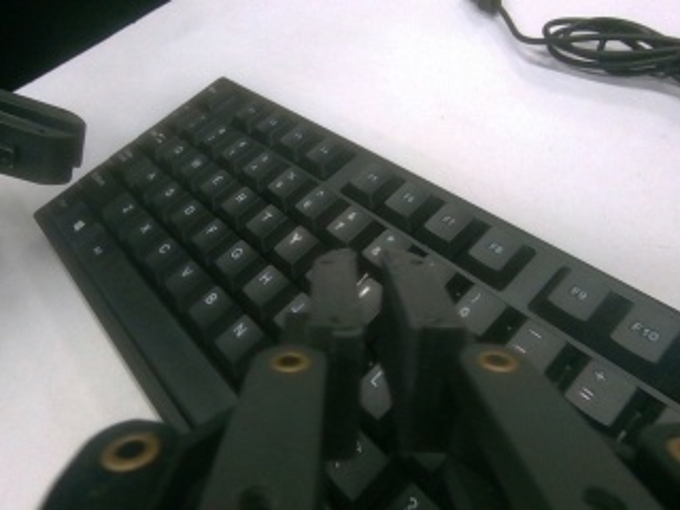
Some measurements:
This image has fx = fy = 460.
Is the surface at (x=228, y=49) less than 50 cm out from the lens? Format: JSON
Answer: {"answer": true}
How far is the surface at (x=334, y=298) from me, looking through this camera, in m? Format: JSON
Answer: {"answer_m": 0.078}
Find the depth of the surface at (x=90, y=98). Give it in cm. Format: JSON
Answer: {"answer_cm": 32.2}
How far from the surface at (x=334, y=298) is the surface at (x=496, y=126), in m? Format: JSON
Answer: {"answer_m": 0.175}
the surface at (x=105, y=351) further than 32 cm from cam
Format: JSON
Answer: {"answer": false}
